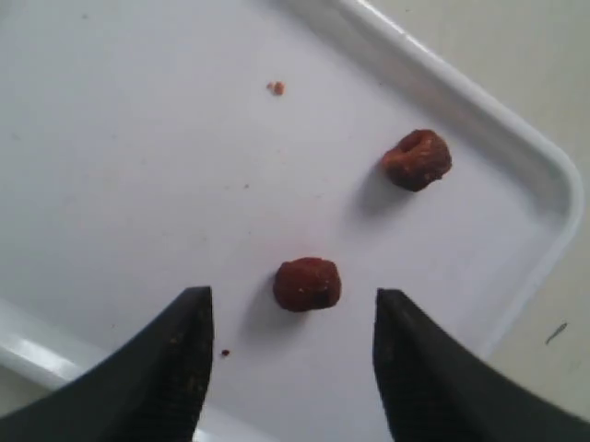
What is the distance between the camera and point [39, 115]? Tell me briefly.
The estimated depth of point [39, 115] from the camera is 17.9 cm.
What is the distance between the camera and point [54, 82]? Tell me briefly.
The estimated depth of point [54, 82] from the camera is 17.8 cm.
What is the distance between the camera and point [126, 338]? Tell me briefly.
The estimated depth of point [126, 338] from the camera is 19.8 cm.
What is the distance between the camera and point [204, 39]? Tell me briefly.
The estimated depth of point [204, 39] from the camera is 18.2 cm.
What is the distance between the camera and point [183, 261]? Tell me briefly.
The estimated depth of point [183, 261] from the camera is 19.5 cm.
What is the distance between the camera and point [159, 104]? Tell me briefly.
The estimated depth of point [159, 104] from the camera is 18.4 cm.
